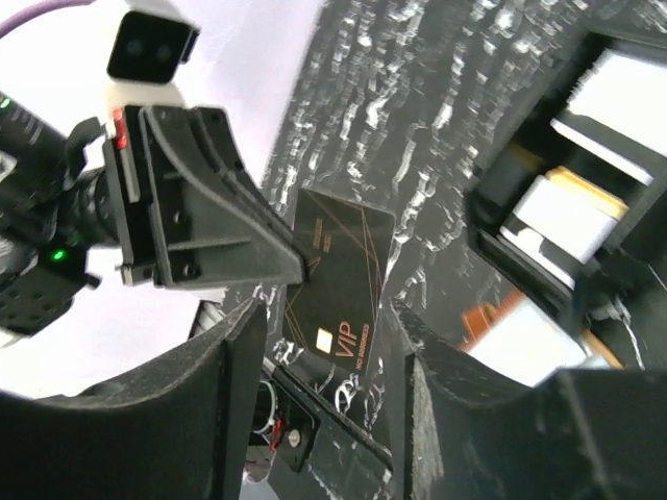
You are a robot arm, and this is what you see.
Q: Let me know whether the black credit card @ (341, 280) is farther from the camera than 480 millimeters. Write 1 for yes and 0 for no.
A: 0
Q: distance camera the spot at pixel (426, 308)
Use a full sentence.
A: The spot at pixel (426, 308) appears at a camera distance of 440 millimeters.
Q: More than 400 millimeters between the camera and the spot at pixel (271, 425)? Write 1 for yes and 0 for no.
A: 1
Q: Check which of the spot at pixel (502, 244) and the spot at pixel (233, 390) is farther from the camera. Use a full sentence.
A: In this photo, of the spot at pixel (502, 244) and the spot at pixel (233, 390), the more distant one is the spot at pixel (502, 244).
